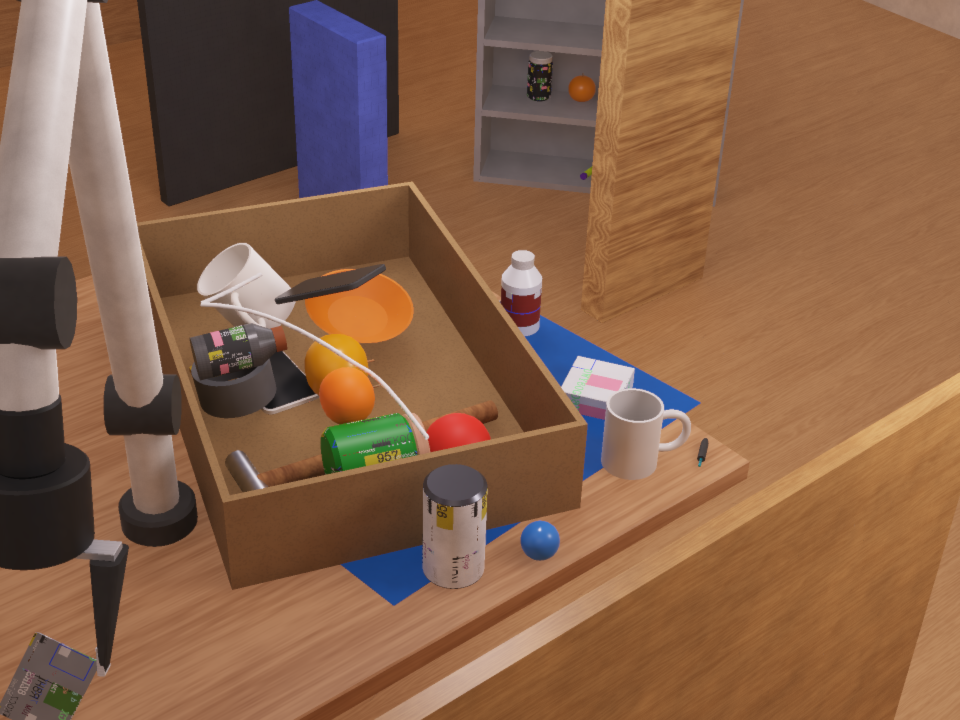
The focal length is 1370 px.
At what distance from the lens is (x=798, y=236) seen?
3349mm

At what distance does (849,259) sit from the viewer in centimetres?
326.3

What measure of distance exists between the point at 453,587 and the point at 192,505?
0.992 ft

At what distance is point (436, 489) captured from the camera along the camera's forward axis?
1.390 metres

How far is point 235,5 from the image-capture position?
3.242 metres

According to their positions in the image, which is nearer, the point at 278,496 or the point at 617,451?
the point at 278,496

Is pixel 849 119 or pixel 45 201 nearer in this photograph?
pixel 45 201

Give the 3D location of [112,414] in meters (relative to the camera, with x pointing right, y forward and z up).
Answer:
(-0.374, 1.394, -0.055)

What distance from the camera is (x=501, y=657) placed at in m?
1.005

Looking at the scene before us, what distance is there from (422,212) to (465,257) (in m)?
0.154

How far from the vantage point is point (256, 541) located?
141.2 cm

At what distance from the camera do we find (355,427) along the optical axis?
4.995 ft

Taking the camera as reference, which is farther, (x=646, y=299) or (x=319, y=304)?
(x=646, y=299)

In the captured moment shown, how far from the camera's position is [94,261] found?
50.09 inches

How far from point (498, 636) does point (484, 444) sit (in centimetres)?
85.1

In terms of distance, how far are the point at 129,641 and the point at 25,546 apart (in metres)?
0.445

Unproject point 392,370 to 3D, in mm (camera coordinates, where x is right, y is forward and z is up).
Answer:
(-113, 1767, -14)

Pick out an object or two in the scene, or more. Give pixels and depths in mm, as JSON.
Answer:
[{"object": "can", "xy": [454, 526], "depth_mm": 1391}, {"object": "mug", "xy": [637, 433], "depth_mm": 1564}]
